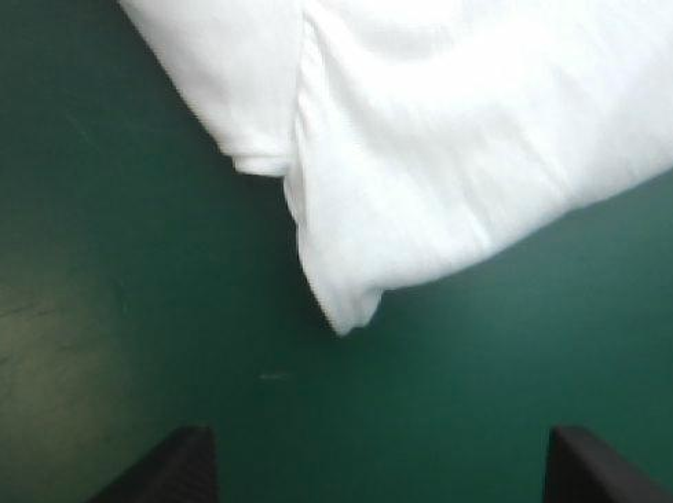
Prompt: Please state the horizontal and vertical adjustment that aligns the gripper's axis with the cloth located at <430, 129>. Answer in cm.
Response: Right 1.2 centimeters, up 5.0 centimeters

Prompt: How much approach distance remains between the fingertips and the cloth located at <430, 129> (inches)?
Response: 3.1 inches

